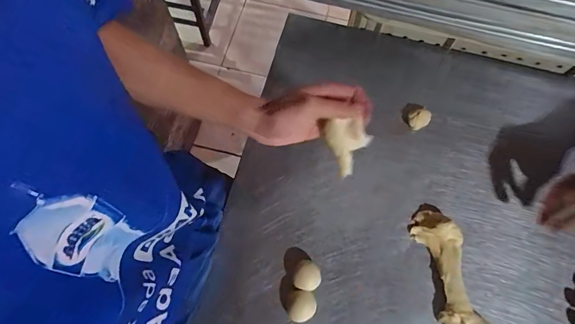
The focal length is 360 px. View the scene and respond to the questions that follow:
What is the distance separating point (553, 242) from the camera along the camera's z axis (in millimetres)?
568

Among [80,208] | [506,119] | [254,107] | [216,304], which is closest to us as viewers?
[80,208]

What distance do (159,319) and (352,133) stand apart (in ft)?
0.906

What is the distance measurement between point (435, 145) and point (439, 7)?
21.9cm

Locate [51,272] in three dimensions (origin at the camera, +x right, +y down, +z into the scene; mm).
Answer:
(-136, 63, 207)

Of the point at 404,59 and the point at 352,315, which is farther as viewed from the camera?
the point at 404,59

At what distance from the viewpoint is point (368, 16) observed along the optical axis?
26.42 inches

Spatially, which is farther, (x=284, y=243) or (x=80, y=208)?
(x=284, y=243)

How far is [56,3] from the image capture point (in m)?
0.242

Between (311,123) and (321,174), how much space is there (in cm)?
18.1

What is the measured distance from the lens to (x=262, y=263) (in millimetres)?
549

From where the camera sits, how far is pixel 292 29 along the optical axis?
0.716 metres

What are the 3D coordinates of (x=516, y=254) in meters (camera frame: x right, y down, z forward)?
(0.357, 0.144, 0.562)

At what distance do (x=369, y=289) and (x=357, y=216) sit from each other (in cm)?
11.0

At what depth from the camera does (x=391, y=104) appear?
632 millimetres

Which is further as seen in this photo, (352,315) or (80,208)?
(352,315)

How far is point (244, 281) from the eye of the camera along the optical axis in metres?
0.535

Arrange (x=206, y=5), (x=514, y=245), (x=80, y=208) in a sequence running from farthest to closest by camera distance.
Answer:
(x=206, y=5) → (x=514, y=245) → (x=80, y=208)

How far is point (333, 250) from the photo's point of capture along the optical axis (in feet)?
1.830

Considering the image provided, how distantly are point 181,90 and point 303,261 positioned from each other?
0.978 feet

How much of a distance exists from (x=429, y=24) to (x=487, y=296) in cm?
44.8

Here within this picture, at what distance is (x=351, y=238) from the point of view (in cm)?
56.4

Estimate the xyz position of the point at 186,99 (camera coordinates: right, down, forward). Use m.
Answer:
(-0.113, -0.070, 0.405)
